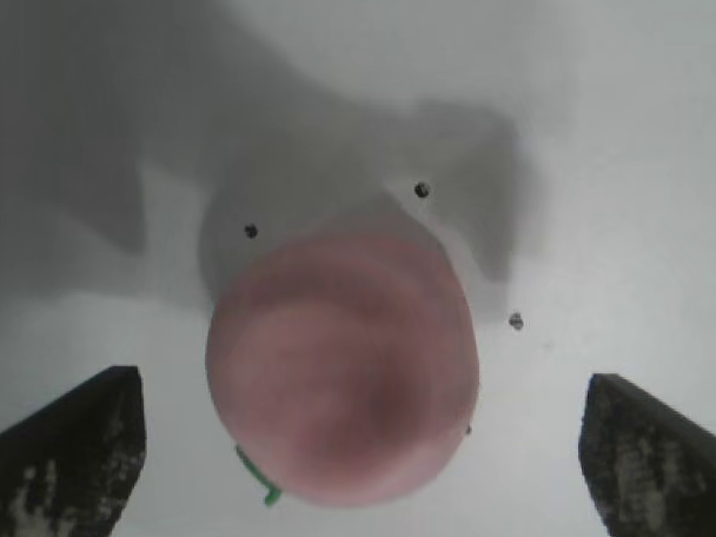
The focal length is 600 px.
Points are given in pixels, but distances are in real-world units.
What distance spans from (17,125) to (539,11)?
13.9 centimetres

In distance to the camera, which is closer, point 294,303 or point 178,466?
point 294,303

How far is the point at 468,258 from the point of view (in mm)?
164

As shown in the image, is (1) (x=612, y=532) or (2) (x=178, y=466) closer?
(1) (x=612, y=532)

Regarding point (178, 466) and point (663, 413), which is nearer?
point (663, 413)

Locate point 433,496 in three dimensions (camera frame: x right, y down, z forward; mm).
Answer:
(22, 67, 181)

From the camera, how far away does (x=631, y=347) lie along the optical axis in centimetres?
16.7

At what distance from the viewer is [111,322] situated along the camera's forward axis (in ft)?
0.571

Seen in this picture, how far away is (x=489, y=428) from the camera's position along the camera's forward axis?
175 millimetres

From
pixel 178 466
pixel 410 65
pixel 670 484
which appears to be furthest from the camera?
pixel 178 466

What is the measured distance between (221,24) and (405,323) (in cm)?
9.0

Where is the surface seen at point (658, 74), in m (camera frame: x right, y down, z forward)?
(0.076, -0.049, 0.151)

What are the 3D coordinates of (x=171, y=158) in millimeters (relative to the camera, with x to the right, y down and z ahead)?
(-50, -30, 163)

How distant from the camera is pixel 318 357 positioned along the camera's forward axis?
135mm

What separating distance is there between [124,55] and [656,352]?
163mm

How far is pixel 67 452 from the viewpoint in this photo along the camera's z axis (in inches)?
3.66

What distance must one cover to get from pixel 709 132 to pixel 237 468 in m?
0.159

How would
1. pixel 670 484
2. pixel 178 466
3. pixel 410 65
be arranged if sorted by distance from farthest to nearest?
pixel 178 466 > pixel 410 65 > pixel 670 484

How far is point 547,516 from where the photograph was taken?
0.180m

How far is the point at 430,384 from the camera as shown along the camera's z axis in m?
0.132

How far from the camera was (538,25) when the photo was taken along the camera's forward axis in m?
0.150

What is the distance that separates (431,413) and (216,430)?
0.077 meters

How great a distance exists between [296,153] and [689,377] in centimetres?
12.4
